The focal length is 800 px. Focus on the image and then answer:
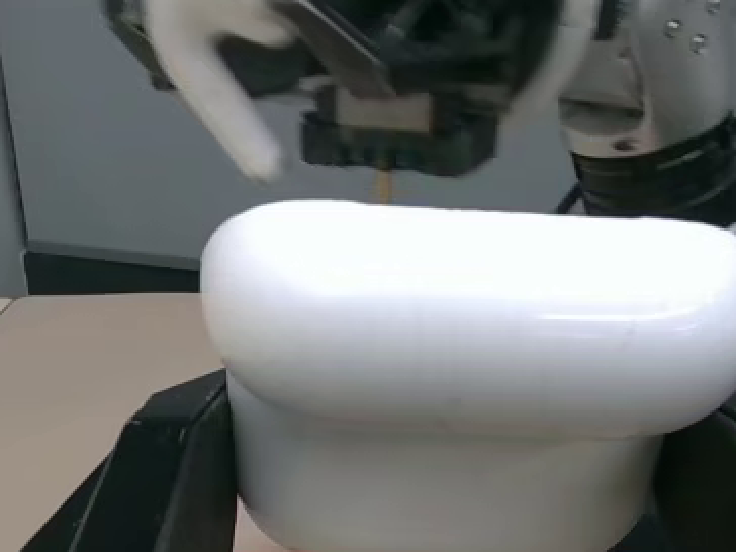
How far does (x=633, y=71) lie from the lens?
27.6 centimetres

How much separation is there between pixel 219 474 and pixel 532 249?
0.040 meters

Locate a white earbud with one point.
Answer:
[213,9]

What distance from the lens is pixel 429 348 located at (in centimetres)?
7.1

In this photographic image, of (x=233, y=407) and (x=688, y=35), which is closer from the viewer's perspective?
(x=233, y=407)

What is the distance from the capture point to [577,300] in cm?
7.1

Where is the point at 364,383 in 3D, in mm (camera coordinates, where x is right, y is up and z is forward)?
(0, -10, 72)

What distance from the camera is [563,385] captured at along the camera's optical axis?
0.072 meters

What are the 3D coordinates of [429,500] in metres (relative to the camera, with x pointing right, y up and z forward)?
(0.007, -0.025, 0.087)

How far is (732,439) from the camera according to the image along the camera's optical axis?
0.249 feet

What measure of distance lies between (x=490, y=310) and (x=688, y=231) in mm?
22

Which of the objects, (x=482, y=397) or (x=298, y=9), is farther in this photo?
(x=298, y=9)

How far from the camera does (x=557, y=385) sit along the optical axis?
0.236 feet

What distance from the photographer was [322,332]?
71 mm

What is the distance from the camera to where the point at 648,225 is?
7.8cm

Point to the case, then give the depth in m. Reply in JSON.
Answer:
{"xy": [476, 393], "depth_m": 0.073}

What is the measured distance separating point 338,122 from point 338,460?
0.337 ft
